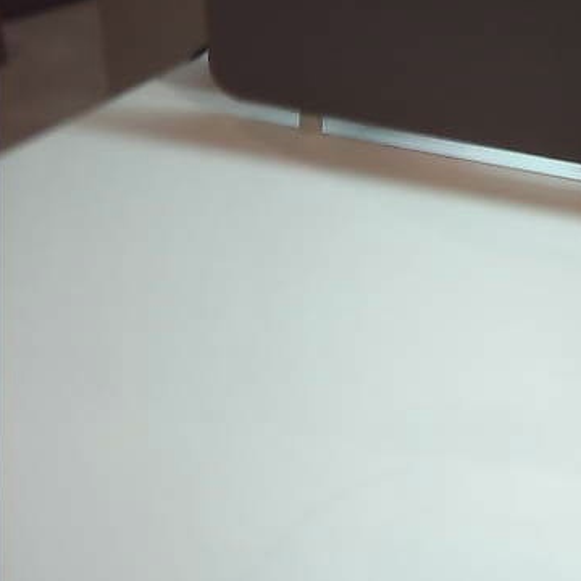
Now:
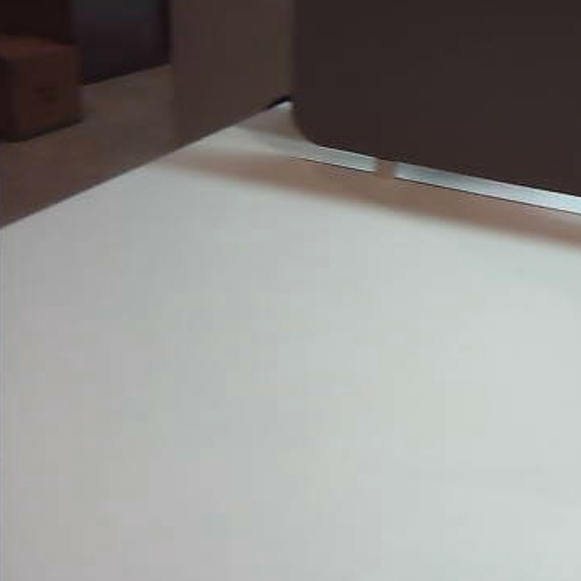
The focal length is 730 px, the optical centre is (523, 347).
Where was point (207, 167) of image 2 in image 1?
[128, 127]
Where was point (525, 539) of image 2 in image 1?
[431, 498]
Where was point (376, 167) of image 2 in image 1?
[300, 122]
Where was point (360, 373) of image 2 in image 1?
[281, 343]
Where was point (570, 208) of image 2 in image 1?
[498, 162]
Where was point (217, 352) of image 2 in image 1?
[137, 327]
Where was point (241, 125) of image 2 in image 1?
[162, 79]
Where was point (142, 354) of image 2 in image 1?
[63, 332]
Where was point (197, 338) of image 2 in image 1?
[118, 313]
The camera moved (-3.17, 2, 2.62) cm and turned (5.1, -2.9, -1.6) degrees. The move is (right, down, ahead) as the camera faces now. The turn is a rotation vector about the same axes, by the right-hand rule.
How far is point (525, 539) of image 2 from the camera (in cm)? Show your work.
In image 1: (431, 498)
Lens distortion: small
With the camera's turn undone = (431, 498) rotated by (-5.1, 2.9, 1.6) degrees = (462, 564)
Parallax in x = 462 − 525 = -63 px
Pixels from centre = 462 − 523 = -61 px
Depth = (focal length × move right − pixels from centre × move ahead) ÷ parallax = (730 × (-3.17) − (-61) × 2.62) ÷ (-63) = (-2314.1 − (-159.82)) ÷ (-63) = -2154.28 ÷ (-63) = 34.2 cm
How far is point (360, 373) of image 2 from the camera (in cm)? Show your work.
In image 1: (281, 343)
Lens distortion: small
With the camera's turn undone = (281, 343) rotated by (-5.1, 2.9, 1.6) degrees = (320, 402)
Parallax in x = 320 − 360 = -40 px
Pixels from centre = 320 − 523 = -203 px
Depth = (focal length × move right − pixels from centre × move ahead) ÷ parallax = (730 × (-3.17) − (-203) × 2.62) ÷ (-40) = (-2314.1 − (-531.86)) ÷ (-40) = -1782.24 ÷ (-40) = 44.6 cm
